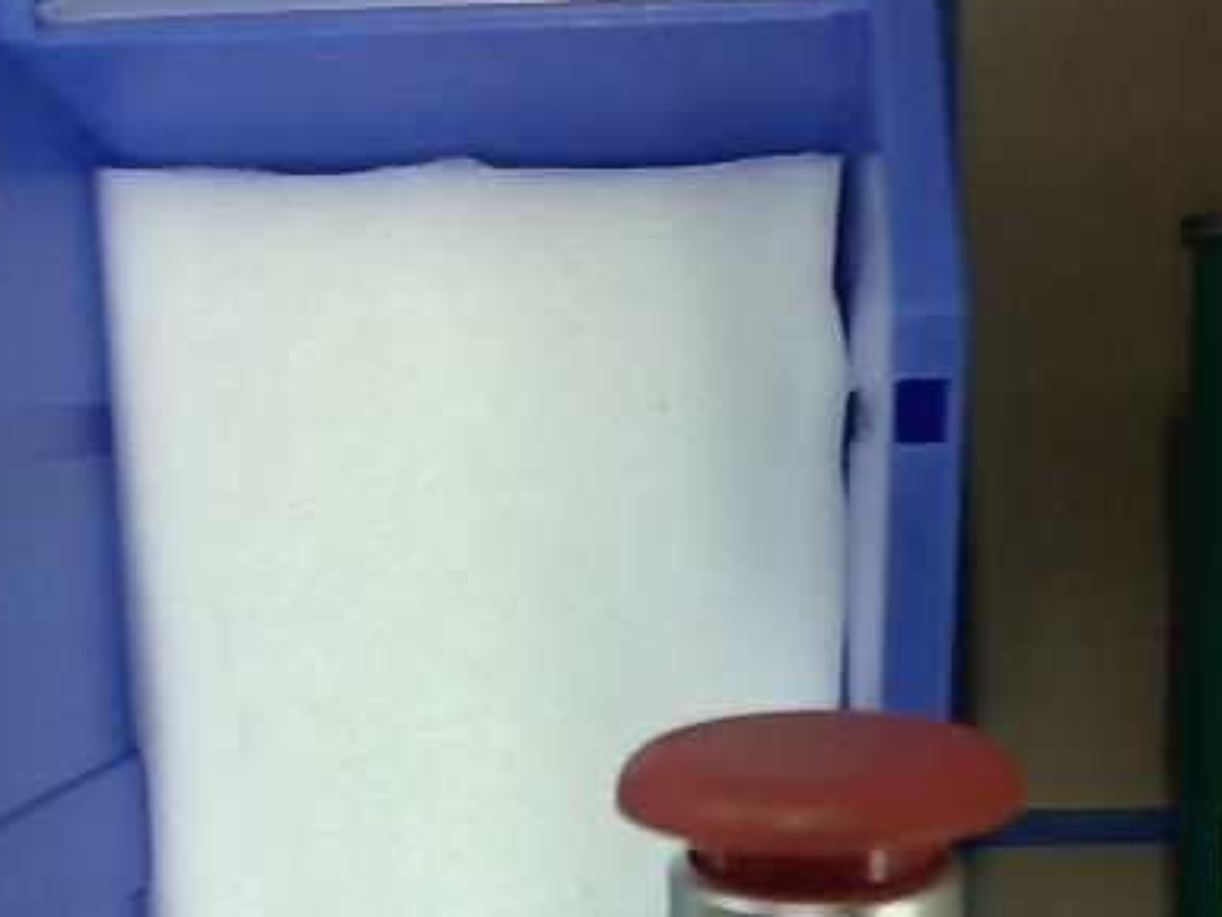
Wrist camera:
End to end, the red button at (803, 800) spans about 0.038 m.
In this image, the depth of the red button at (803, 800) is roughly 0.134 m.
